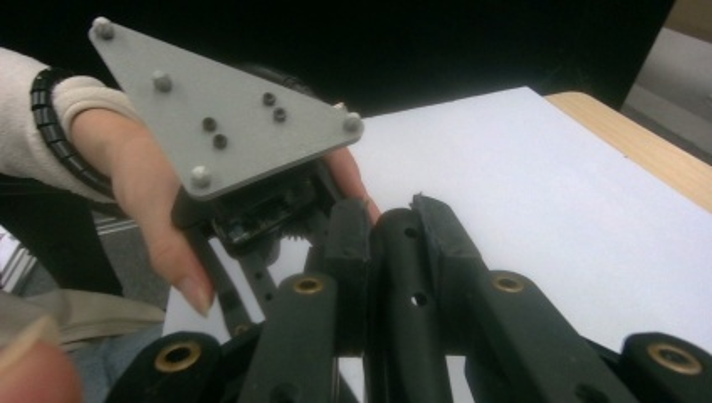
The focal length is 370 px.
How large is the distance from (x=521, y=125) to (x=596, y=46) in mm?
1108

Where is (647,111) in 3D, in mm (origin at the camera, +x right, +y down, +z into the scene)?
(1352, -427, 1675)

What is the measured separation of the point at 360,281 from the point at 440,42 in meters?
1.235

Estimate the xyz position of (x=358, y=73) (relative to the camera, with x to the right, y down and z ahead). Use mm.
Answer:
(9, -381, 1061)

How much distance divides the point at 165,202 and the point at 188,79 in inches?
2.59

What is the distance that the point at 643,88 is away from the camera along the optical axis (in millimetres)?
1830

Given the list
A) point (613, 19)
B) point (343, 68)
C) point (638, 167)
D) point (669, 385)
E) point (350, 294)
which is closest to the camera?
point (669, 385)

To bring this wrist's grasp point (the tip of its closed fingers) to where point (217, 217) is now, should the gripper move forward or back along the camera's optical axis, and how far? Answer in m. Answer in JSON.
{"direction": "forward", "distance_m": 0.046}

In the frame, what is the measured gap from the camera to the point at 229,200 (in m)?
0.154

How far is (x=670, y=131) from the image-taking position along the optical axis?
1542 mm

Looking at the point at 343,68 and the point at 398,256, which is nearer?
the point at 398,256

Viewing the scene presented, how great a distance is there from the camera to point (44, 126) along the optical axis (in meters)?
0.217

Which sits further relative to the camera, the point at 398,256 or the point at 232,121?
the point at 232,121

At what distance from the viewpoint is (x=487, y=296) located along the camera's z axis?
0.068 m

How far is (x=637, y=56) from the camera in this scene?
3.784 ft

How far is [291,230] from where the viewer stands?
0.177 meters

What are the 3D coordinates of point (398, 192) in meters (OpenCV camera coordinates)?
(0.047, -0.012, 0.394)

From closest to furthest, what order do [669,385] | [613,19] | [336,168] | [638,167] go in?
[669,385], [336,168], [638,167], [613,19]

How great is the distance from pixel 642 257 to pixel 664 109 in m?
1.860

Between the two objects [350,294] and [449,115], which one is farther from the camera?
[449,115]

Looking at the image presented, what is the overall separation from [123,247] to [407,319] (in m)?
1.546

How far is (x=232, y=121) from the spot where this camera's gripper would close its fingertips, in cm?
6.5

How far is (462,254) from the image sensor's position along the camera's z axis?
3.10 inches

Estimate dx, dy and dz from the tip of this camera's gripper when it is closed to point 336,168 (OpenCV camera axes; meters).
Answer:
(-0.018, -0.025, 0.067)

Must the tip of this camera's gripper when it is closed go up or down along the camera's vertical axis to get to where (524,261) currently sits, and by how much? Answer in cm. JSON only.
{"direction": "down", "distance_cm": 4.2}

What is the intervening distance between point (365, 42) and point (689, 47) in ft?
7.159

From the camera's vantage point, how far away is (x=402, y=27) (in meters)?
1.064
